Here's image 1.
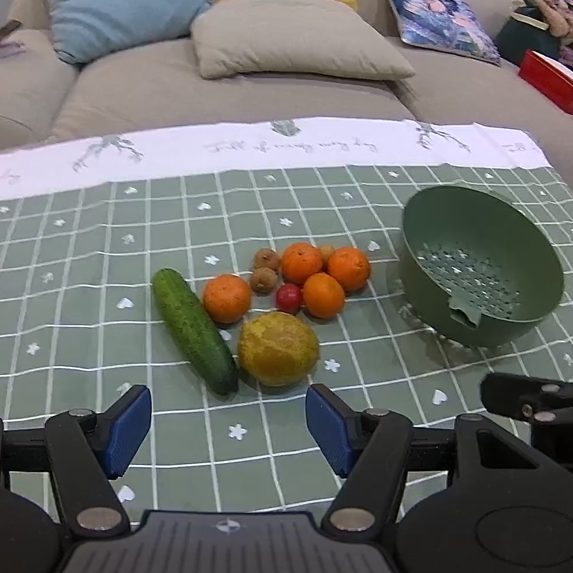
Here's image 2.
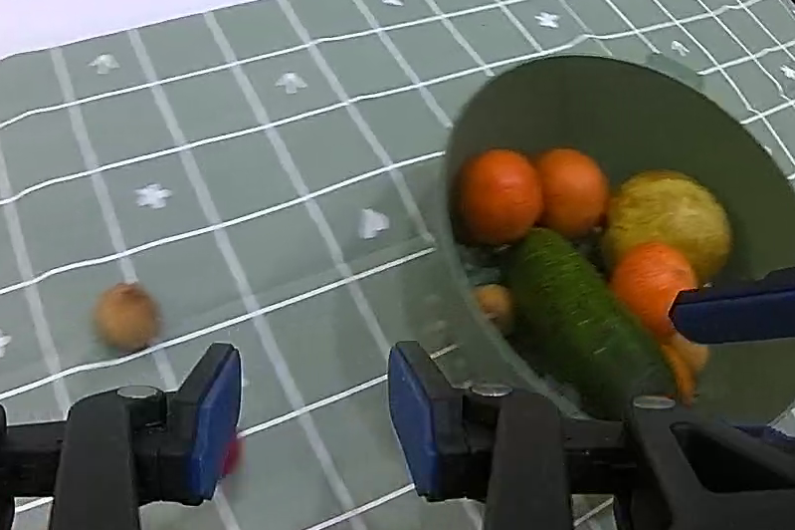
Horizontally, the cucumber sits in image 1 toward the left.
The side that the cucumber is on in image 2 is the right.
